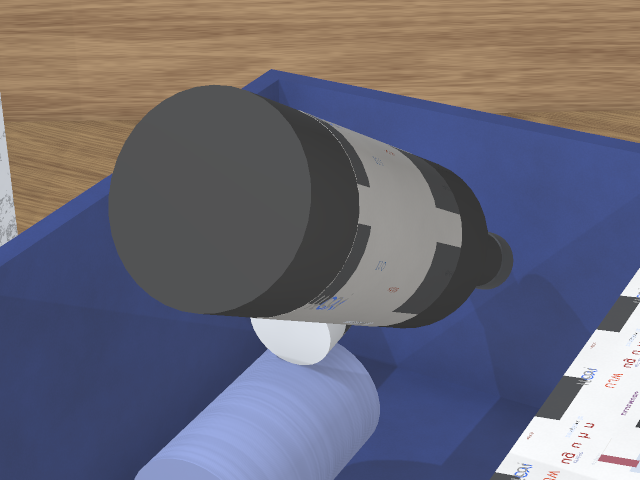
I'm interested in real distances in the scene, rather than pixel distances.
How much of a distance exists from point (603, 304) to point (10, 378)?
0.312 meters

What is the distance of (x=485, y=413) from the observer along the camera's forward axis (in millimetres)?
806

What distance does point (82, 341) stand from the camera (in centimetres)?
68.7

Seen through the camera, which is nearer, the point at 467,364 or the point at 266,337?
the point at 266,337

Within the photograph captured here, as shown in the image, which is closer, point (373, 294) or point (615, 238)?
point (373, 294)

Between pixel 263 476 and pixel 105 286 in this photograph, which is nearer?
pixel 263 476

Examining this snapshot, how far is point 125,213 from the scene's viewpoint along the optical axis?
488 millimetres

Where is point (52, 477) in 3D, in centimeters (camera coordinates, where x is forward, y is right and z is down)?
(69.1, -12.8, 11.4)

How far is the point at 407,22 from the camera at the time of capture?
3.387 metres

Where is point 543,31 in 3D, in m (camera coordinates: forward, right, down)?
(3.408, 0.528, -0.492)

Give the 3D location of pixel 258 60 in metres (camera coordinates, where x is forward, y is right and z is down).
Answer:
(3.422, -0.146, -0.426)

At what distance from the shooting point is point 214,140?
1.563 ft

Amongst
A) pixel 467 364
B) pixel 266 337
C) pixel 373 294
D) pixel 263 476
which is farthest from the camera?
pixel 467 364

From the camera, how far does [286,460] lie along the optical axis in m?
0.625

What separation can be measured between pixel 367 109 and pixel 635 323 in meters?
0.294

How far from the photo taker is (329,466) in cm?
65.2

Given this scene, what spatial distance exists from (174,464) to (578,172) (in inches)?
10.38

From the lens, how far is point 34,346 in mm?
654

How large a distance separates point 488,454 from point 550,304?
87 millimetres

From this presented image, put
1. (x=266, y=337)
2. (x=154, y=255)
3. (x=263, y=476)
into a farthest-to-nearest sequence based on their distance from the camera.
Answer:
(x=266, y=337)
(x=263, y=476)
(x=154, y=255)

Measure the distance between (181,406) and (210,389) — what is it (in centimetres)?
3.0

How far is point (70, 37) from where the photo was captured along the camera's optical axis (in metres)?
3.381

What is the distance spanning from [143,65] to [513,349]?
106.79 inches
